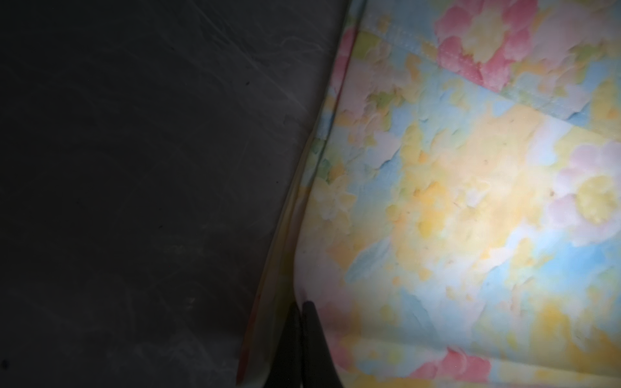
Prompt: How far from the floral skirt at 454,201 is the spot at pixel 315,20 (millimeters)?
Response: 99 millimetres.

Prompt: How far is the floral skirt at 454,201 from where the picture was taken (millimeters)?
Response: 99 millimetres.

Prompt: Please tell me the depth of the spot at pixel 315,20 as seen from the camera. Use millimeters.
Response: 96 millimetres.

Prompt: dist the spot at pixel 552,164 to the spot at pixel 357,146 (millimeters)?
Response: 95 millimetres.

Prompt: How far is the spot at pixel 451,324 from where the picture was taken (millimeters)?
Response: 103 millimetres.

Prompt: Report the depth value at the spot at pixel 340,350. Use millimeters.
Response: 103 millimetres.

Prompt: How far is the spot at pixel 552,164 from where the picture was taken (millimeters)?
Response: 103 millimetres.

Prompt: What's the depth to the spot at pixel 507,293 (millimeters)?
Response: 106 millimetres.

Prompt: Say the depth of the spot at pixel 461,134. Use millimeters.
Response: 98 millimetres.

